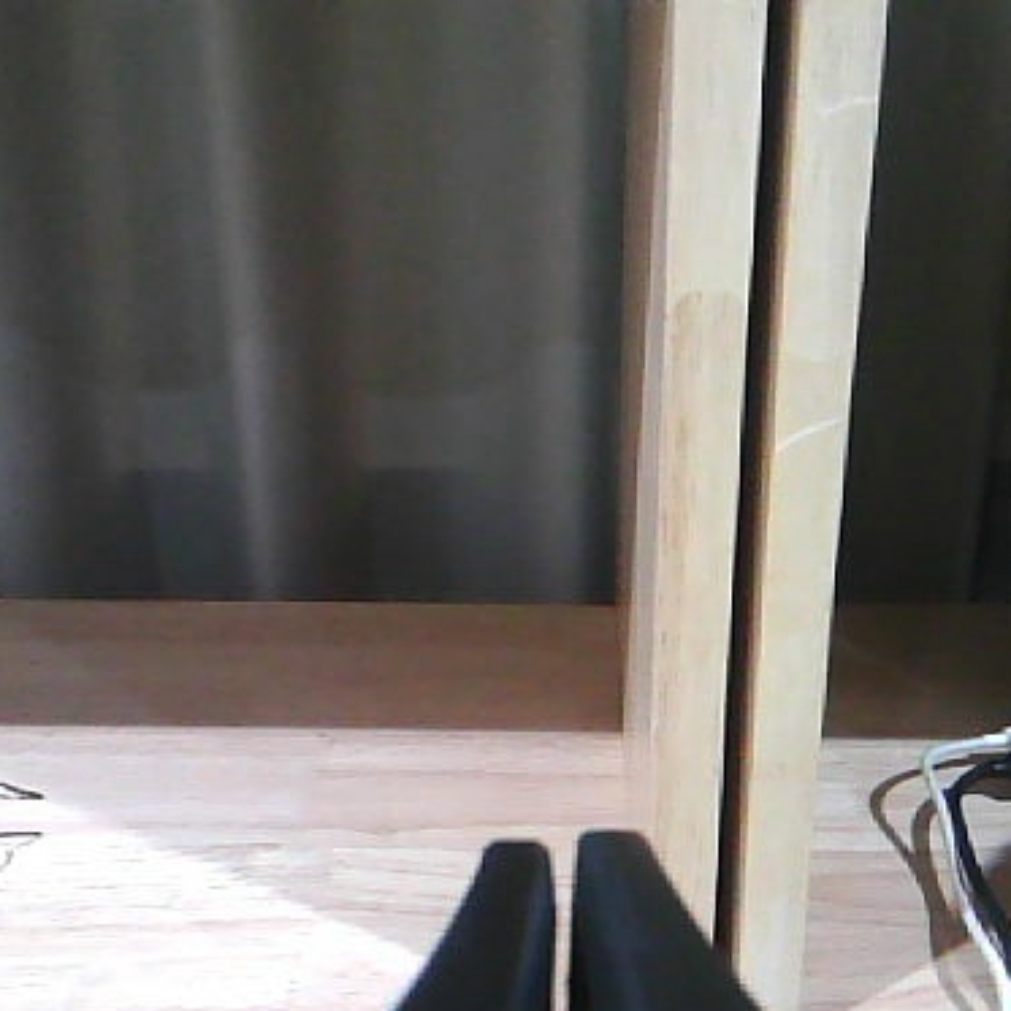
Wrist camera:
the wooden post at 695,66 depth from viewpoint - 265 mm.
